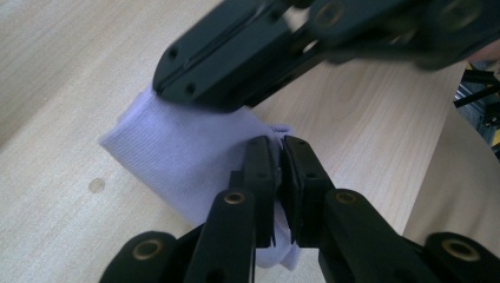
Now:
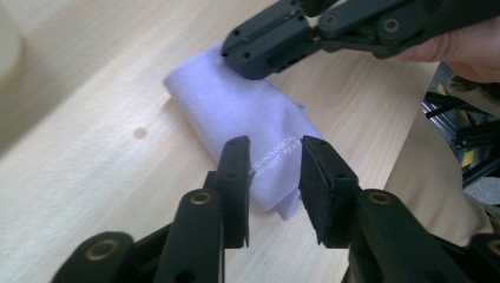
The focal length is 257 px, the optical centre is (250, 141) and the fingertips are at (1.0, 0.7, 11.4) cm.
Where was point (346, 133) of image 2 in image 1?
[358, 153]
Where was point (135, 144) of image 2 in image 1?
[91, 200]
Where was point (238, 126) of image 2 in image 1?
[209, 174]
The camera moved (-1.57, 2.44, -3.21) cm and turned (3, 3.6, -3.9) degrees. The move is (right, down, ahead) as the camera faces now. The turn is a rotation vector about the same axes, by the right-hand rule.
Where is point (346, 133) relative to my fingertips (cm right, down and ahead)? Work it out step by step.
In image 1: (358, 153)
Lens distortion: small
Without the rotation = (358, 153) rotated by (-3, -3.6, 3.9) degrees = (338, 173)
Shift in y = 173 - 133 = 40 px
Pixels from centre = 173 - 141 = 32 px
Depth = (focal length · move down - pixels from centre · move ahead) / shift = (257 · 2.44 - 32 · (-3.21)) / 40 = (627.08 - (-102.72)) / 40 = 729.8 / 40 = 18.2 cm
Right of the camera = (x - centre x) · depth / focal length = (346 - 250) · 18.2 / 257 = 6.8 cm
Down from the camera = (y - centre y) · depth / focal length = (133 - 141) · 18.2 / 257 = -0.6 cm
Offset = (right, down, depth) - fingertips = (6.8, -0.6, 18.2) - (1.0, 0.7, 11.4) = (5.8, -1.3, 6.8) cm
Would the fingertips close on that exact spot? no
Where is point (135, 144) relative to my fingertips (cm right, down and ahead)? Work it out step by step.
In image 1: (91, 200)
Lens distortion: small
Without the rotation = (91, 200) rotated by (-3, -3.6, 3.9) degrees = (61, 205)
Shift in x = 61 - 135 = -74 px
Pixels from centre = 61 - 250 = -189 px
Depth = (focal length · move right - pixels from centre · move ahead) / shift = (257 · (-1.57) - (-189) · (-3.21)) / (-74) = (-403.49 - 606.69) / (-74) = -1010.18 / (-74) = 13.7 cm
Right of the camera = (x - centre x) · depth / focal length = (135 - 250) · 13.7 / 257 = -6.1 cm
Down from the camera = (y - centre y) · depth / focal length = (144 - 141) · 13.7 / 257 = 0.2 cm
Offset = (right, down, depth) - fingertips = (-6.1, 0.2, 13.7) - (1.0, 0.7, 11.4) = (-7.1, -0.5, 2.3) cm
Would the fingertips close on that exact spot? no
